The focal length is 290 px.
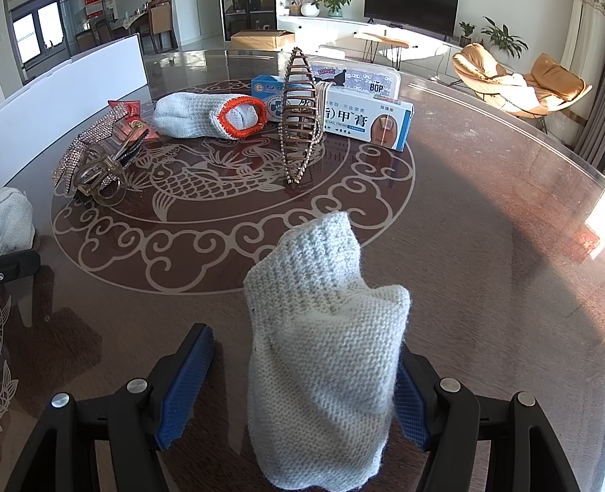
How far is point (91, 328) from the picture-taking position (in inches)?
4.70

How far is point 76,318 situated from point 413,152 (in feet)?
0.920

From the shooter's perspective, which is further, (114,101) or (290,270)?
(114,101)

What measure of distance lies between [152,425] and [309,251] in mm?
75

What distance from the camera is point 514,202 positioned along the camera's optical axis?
7.75 inches

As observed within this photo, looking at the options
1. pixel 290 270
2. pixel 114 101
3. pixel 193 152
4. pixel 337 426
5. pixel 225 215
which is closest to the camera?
pixel 337 426

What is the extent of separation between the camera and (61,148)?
10.15 inches

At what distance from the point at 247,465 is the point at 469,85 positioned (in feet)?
5.927

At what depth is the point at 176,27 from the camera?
300.3 cm

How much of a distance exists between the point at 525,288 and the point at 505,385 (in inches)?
2.75

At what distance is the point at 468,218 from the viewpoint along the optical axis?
18.0cm

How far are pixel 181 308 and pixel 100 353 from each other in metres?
0.052

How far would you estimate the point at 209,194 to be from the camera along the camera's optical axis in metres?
0.187

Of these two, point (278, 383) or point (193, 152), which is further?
point (193, 152)

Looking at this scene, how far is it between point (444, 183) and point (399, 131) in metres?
0.056

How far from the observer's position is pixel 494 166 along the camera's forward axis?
0.231m

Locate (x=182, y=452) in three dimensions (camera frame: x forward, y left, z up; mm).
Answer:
(88, 49, -85)

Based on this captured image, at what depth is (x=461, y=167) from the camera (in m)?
0.222

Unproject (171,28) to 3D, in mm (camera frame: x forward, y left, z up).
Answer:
(2951, 1866, 3225)

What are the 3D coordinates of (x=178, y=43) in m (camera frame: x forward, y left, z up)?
(3.219, 1.821, 3.098)

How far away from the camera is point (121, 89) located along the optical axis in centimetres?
34.3

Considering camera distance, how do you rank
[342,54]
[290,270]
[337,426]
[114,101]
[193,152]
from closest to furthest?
[337,426] < [290,270] < [193,152] < [114,101] < [342,54]

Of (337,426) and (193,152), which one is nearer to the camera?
(337,426)
